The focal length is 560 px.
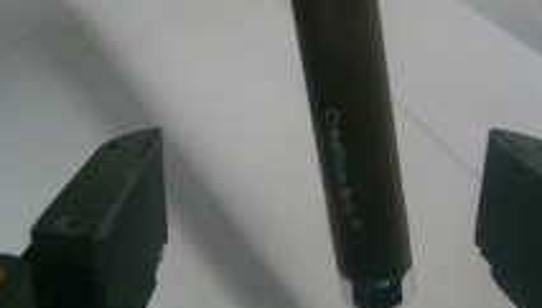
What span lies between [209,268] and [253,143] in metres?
0.06

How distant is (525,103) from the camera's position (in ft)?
0.79

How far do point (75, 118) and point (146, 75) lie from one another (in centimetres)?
3.9

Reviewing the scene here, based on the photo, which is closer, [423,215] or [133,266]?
[133,266]

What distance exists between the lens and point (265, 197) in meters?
0.23

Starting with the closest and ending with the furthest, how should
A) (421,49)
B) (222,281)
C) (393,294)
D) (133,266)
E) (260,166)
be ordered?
(133,266) < (393,294) < (222,281) < (260,166) < (421,49)

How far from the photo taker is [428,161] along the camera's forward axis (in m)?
0.23

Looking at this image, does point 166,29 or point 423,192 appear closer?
point 423,192

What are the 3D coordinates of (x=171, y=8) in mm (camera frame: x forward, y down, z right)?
(287, -76, -52)

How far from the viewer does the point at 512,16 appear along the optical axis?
268mm

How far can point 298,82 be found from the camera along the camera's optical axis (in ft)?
0.84

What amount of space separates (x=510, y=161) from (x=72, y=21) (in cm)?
25.3

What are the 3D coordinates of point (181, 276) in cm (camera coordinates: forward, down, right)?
(21.2, 4.6, -3.4)

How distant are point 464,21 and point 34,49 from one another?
0.21 m

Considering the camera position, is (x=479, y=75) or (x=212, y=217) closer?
(x=212, y=217)

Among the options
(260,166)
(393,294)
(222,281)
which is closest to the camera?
(393,294)

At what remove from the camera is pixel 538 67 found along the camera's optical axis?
25.1 cm

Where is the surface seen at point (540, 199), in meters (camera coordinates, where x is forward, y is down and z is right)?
(0.083, 0.007, 0.041)

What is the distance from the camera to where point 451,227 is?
214 mm

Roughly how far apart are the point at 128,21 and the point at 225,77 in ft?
0.21

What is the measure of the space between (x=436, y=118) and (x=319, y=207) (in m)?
0.07

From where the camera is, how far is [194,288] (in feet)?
0.68

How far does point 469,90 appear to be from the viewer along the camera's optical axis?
0.25 m
